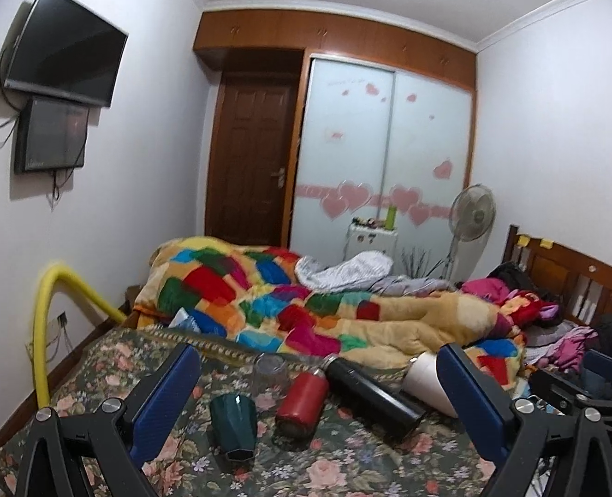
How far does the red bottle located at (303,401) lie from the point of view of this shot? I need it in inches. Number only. 15.0
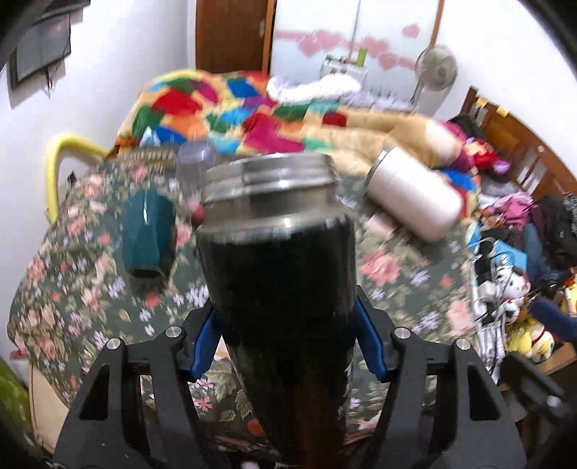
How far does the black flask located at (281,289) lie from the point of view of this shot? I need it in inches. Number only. 2.7
